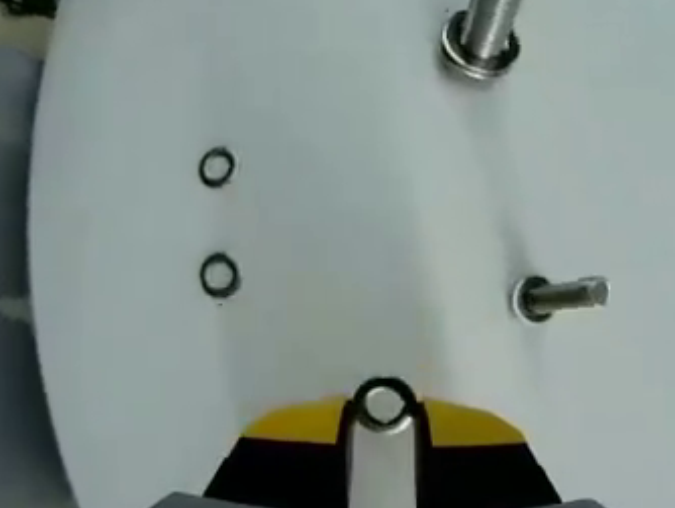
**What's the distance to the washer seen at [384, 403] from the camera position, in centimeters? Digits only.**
12.6

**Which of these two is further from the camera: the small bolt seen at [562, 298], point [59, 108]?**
point [59, 108]

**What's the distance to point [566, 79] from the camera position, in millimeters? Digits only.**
172

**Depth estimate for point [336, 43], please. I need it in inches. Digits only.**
7.4

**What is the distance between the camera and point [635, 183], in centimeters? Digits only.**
16.1

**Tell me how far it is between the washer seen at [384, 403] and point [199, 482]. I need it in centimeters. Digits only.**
10.2

